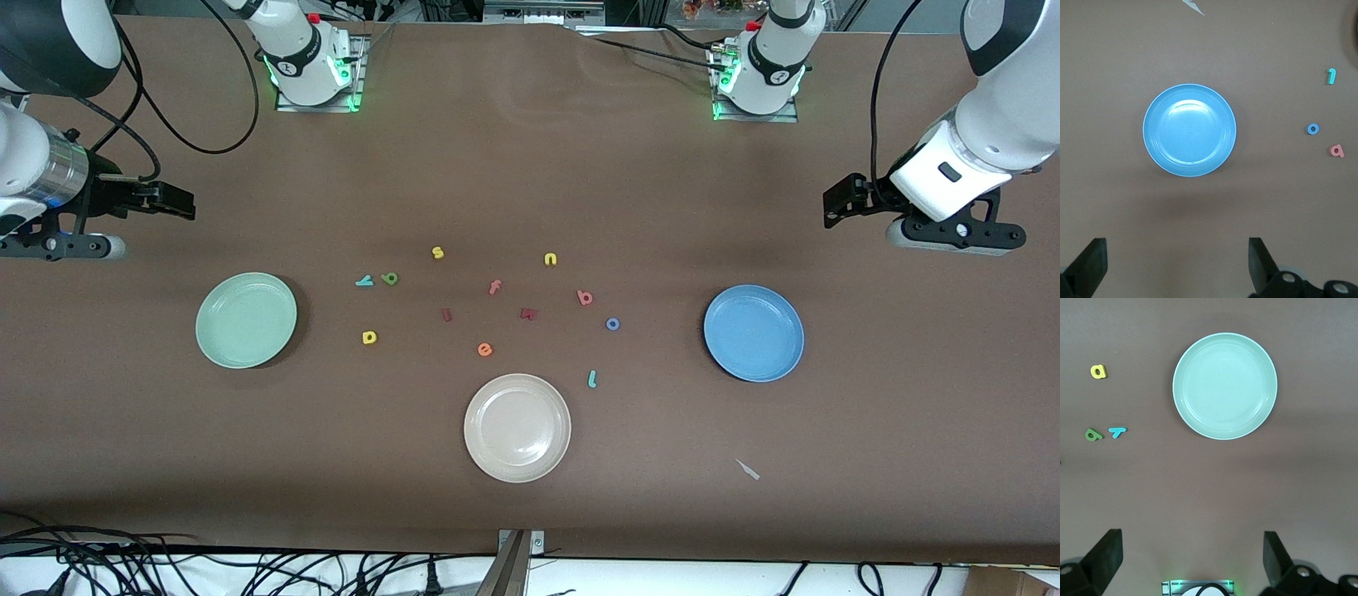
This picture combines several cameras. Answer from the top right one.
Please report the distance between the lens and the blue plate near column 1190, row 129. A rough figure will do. 21 inches
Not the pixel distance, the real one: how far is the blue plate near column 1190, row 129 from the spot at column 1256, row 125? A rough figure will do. 6 inches
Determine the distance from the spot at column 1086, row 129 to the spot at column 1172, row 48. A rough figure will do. 10 inches
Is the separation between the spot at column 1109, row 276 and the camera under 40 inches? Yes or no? Yes
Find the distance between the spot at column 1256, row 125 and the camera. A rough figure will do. 21 inches
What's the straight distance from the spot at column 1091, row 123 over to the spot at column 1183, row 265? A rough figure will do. 16 inches
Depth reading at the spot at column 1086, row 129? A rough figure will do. 20 inches
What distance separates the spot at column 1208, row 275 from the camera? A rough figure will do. 23 inches
